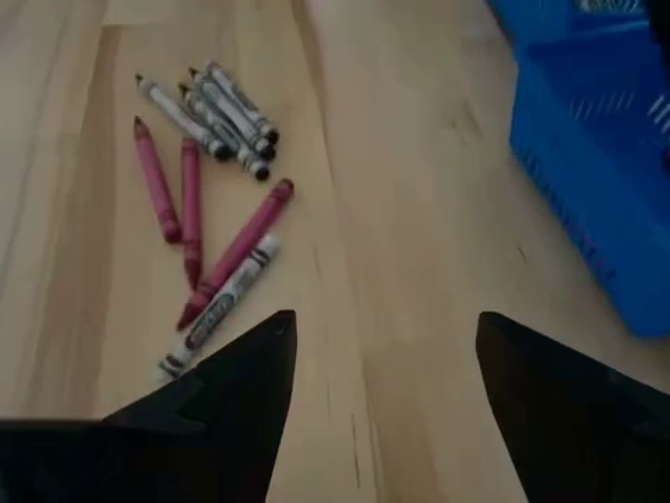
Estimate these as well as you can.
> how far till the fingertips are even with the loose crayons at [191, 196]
12.9 centimeters
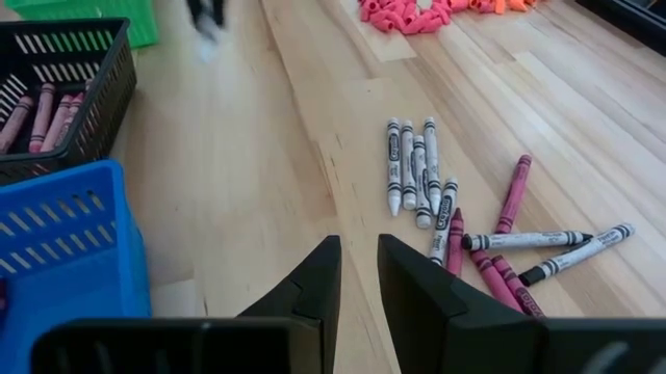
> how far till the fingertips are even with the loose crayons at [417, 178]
12.7 centimeters
